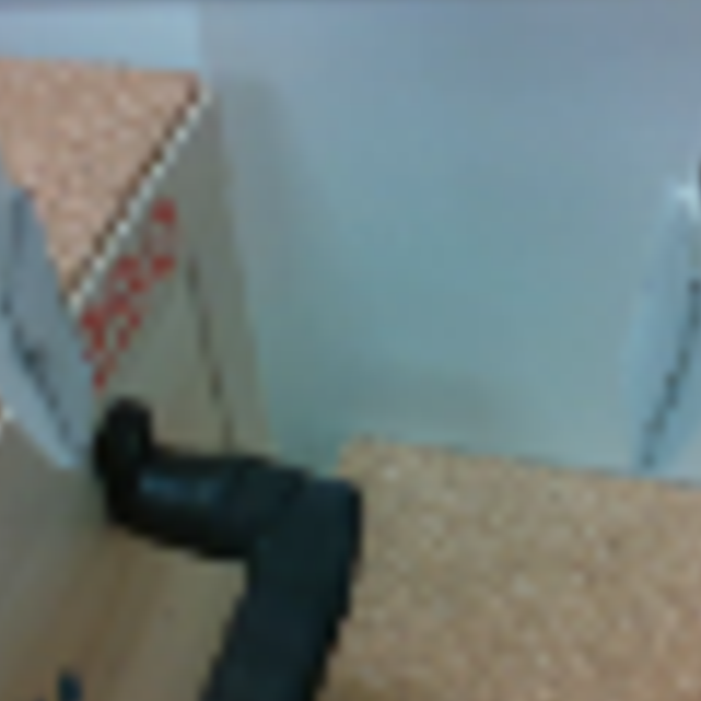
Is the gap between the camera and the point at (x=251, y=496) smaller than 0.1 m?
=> No
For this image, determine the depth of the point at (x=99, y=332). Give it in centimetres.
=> Approximately 35.4 cm
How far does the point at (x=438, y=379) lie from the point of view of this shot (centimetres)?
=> Approximately 56.0 cm
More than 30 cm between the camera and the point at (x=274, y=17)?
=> Yes
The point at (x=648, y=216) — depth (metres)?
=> Approximately 0.485 m
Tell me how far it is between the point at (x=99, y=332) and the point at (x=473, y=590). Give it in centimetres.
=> Approximately 23.2 cm
